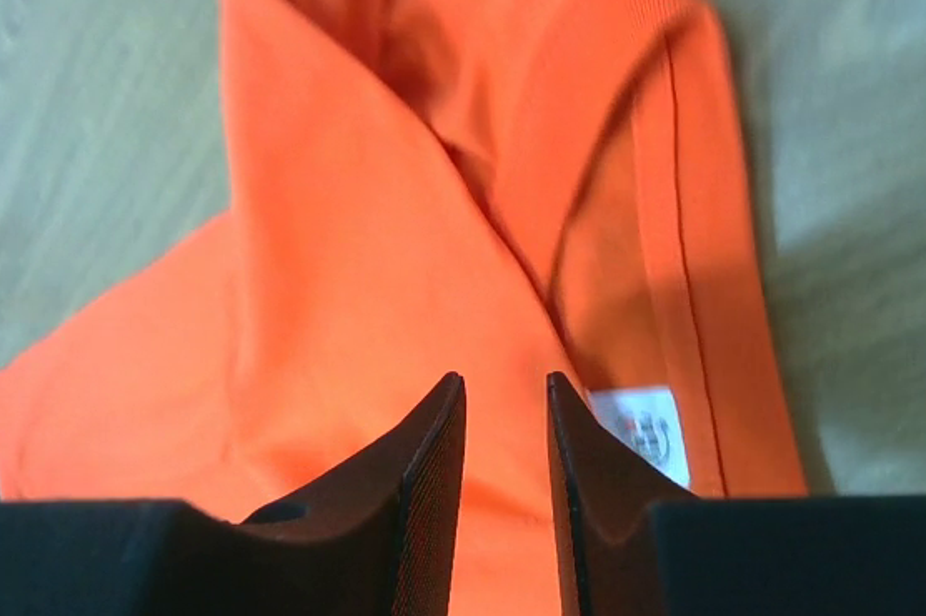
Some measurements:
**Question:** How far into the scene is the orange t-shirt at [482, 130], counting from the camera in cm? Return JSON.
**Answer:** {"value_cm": 16.4}

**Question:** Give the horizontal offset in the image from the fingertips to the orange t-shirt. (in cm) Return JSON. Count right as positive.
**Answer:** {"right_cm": -0.5}

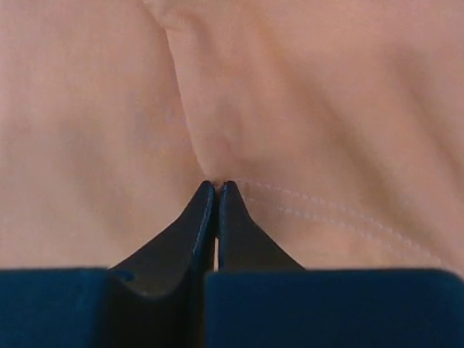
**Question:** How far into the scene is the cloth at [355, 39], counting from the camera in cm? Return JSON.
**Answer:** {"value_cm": 14.0}

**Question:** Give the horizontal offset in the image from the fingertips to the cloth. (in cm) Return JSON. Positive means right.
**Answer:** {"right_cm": 4.4}

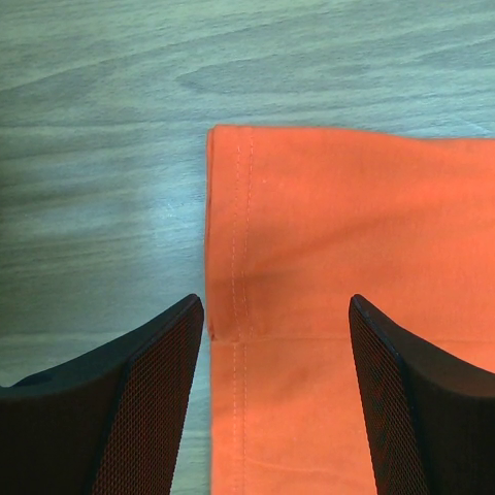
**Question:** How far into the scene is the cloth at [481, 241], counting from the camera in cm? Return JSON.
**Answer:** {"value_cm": 19.8}

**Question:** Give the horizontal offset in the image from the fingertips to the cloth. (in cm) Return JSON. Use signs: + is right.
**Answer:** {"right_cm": 10.0}

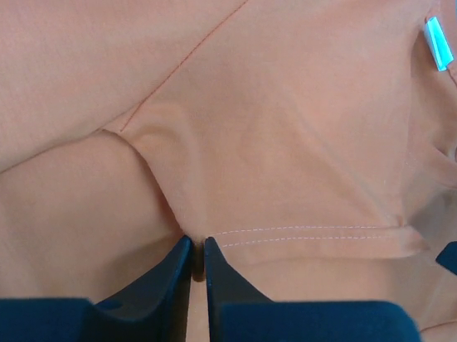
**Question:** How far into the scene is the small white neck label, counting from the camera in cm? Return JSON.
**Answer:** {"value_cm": 18.2}

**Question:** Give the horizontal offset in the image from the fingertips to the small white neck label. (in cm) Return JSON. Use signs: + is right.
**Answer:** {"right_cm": 13.3}

